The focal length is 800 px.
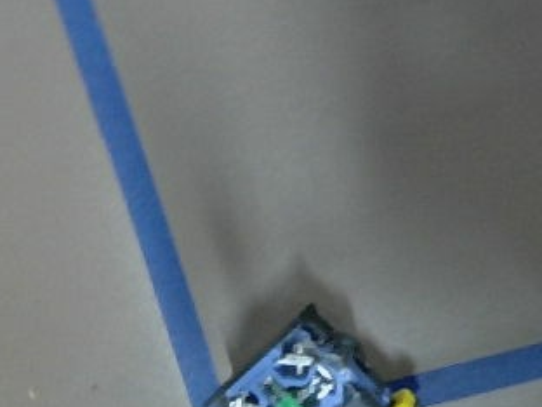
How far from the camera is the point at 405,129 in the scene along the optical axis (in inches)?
8.40

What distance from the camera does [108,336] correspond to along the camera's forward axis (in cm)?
23.8

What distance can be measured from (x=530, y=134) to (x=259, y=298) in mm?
87

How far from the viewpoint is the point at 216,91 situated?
22.3cm

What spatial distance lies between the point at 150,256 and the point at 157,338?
0.02 metres

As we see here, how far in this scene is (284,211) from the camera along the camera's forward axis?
223 mm

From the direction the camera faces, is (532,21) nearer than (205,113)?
Yes

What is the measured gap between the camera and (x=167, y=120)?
227 millimetres

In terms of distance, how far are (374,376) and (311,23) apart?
9.5 cm

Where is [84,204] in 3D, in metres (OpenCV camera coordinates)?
(-0.053, 0.000, 0.235)

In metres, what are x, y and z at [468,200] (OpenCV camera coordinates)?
(0.053, -0.001, 0.212)

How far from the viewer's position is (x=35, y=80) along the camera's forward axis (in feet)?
0.76

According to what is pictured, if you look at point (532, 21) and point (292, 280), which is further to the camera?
point (292, 280)

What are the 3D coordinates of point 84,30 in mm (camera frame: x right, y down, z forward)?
(-51, -48, 228)

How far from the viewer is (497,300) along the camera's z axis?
0.21 metres

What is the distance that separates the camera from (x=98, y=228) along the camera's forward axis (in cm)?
23.5

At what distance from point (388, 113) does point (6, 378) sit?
0.14 metres

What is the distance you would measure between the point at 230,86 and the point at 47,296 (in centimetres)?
8.1

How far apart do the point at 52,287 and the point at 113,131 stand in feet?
0.16

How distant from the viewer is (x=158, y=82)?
0.23m
